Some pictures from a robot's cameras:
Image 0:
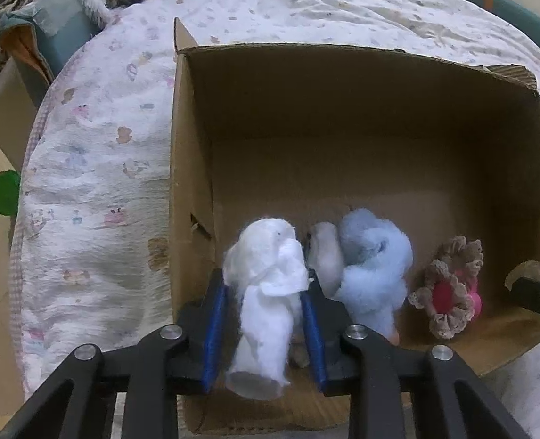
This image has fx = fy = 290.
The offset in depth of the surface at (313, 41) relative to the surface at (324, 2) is -14.9 centimeters.
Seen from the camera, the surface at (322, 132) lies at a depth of 22.8 centimeters.
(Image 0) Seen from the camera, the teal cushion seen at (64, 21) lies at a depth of 29.4 centimeters.
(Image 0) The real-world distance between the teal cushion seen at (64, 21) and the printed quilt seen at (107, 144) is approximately 27.2 centimeters.
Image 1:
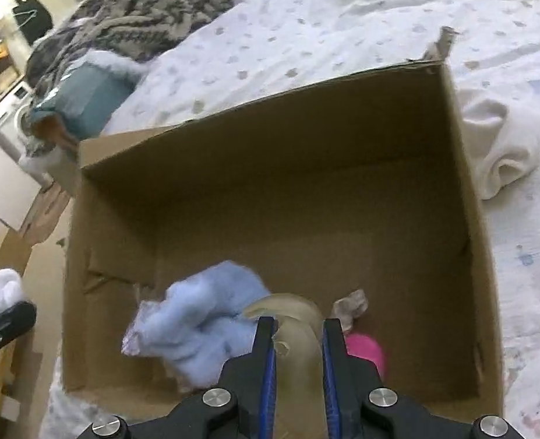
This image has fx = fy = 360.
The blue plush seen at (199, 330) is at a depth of 23.2 centimeters.
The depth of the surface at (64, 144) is 54.9 centimeters.
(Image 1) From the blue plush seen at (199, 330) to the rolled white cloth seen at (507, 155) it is 25.8 centimeters.
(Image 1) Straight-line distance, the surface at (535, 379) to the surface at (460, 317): 7.2 centimeters.
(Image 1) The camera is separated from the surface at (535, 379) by 16.9 centimeters.
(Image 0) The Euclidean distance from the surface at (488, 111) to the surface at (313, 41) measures 40.2 centimeters.
